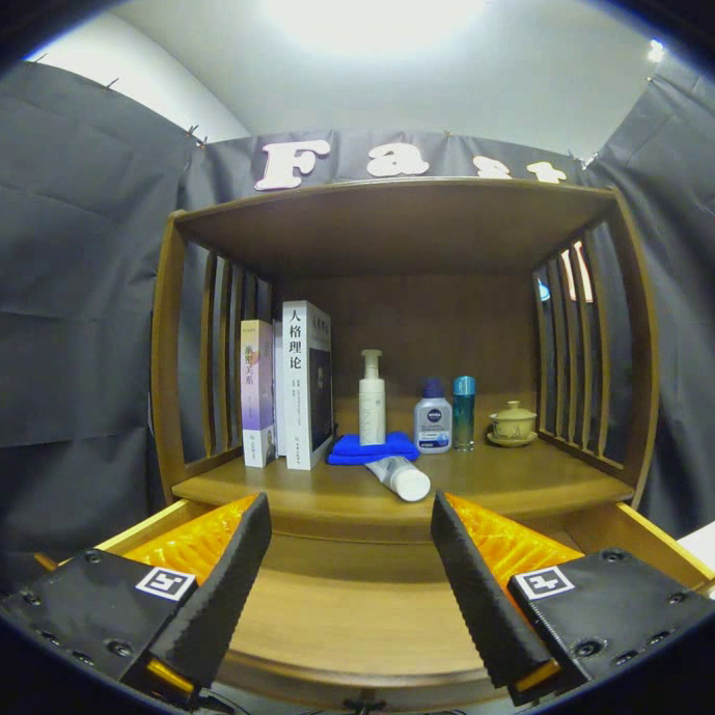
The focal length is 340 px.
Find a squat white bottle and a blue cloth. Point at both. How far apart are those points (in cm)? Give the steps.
Squat white bottle: pixel (435, 409), depth ≈ 52.0 cm
Blue cloth: pixel (347, 452), depth ≈ 48.1 cm
Gap across the image ≈ 15.3 cm
Depth gap = 52.0 - 48.1 = 3.9 cm
Total distance = √(gap across the image² + depth gap²) = √(15.3² + 3.9²) = 15.8 cm
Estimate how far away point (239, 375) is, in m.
0.51
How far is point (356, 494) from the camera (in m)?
0.36
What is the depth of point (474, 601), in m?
0.07
